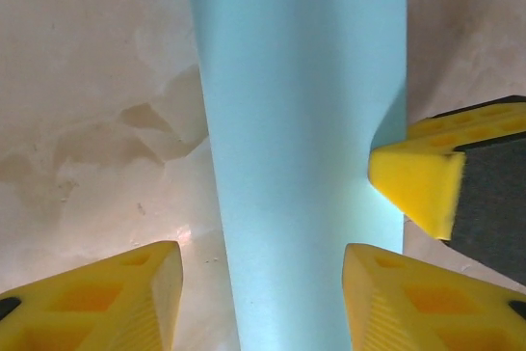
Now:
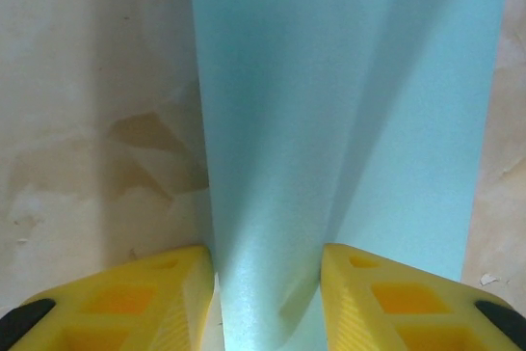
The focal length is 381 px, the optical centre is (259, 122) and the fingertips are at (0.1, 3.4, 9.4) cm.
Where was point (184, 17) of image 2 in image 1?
[161, 39]
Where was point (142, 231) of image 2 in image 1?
[145, 190]
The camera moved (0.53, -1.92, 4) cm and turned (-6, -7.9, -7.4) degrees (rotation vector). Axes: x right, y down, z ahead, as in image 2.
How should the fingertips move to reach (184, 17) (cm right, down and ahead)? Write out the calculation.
Match in image 1: (161, 39)
Lens distortion: small
With the camera's turn undone = (161, 39) rotated by (6, 7.9, 7.4) degrees = (227, -10)
Parallax in x = 227 - 184 = 43 px
Pixels from centre = 227 - 259 = -32 px
Depth = (focal length * move right - pixels from centre * move ahead) / parallax = (381 * 0.53 - (-32) * 4) / 43 = (201.93 - (-128)) / 43 = 329.93 / 43 = 7.7 cm
Right of the camera = (x - centre x) * depth / focal length = (184 - 259) * 7.7 / 381 = -1.5 cm
Down from the camera = (y - centre y) * depth / focal length = (17 - 122) * 7.7 / 381 = -2.1 cm
From the fingertips = (right, down, depth) - fingertips = (-1.5, -2.1, 7.7) - (0.1, 3.4, 9.4) = (-1.6, -5.5, -1.7) cm
Between the fingers? no
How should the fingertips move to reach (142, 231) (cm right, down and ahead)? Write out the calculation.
Match in image 1: (145, 190)
Lens distortion: small
With the camera's turn undone = (145, 190) rotated by (6, 7.9, 7.4) degrees = (196, 137)
Parallax in y = 137 - 231 = -94 px
Pixels from centre = 137 - 122 = 15 px
Depth = (focal length * move down - pixels from centre * move ahead) / parallax = (381 * (-1.92) - 15 * 4) / (-94) = (-731.52 - 60) / (-94) = -791.52 / (-94) = 8.4 cm
Right of the camera = (x - centre x) * depth / focal length = (142 - 259) * 8.4 / 381 = -2.6 cm
Down from the camera = (y - centre y) * depth / focal length = (231 - 122) * 8.4 / 381 = 2.4 cm
From the fingertips = (right, down, depth) - fingertips = (-2.6, 2.4, 8.4) - (0.1, 3.4, 9.4) = (-2.7, -1.0, -1.0) cm
Between the fingers? maybe
